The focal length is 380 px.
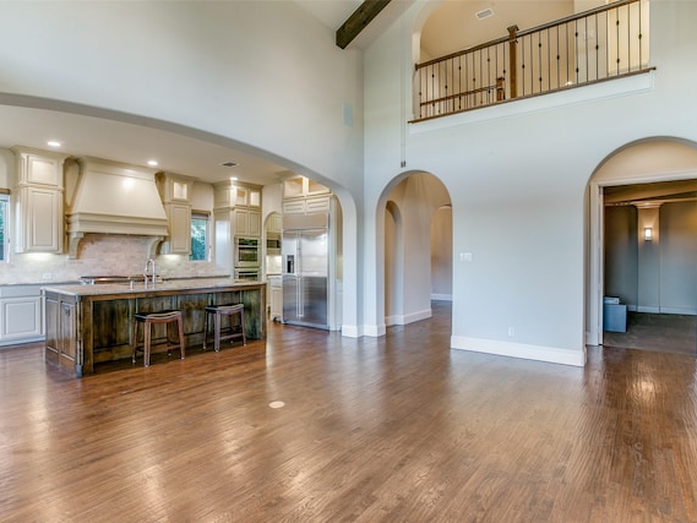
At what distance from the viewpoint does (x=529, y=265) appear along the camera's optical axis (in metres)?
5.01

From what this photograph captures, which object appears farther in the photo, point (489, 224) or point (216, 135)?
point (489, 224)

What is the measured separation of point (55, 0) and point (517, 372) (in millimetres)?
5707

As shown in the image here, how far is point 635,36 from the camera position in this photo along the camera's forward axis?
5.24m

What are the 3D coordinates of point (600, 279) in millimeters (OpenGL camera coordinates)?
(3851, -279, -5738)

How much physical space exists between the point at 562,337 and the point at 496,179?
2252 mm

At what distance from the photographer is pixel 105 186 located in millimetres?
6719

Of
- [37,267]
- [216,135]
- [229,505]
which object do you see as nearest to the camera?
[229,505]

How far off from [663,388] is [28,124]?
26.4 feet

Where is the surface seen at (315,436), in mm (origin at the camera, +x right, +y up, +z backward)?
(-248, -1315, -2842)

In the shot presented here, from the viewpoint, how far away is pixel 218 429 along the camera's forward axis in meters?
2.97

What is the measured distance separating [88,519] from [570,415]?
11.3 ft

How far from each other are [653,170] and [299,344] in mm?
5628

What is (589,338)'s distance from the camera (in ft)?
19.0

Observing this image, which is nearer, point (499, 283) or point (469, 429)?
point (469, 429)

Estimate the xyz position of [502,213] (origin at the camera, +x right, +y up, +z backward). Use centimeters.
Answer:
(212, 66, -519)

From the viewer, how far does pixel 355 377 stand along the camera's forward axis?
13.9ft

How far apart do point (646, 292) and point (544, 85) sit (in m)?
5.32

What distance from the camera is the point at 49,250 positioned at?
6263 millimetres

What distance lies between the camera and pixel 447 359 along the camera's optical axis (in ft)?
16.4

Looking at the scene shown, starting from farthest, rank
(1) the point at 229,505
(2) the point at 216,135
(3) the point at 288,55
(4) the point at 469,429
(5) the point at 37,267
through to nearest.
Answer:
(5) the point at 37,267, (3) the point at 288,55, (2) the point at 216,135, (4) the point at 469,429, (1) the point at 229,505

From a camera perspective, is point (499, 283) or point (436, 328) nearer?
point (499, 283)

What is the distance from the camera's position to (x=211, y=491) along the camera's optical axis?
7.12 ft
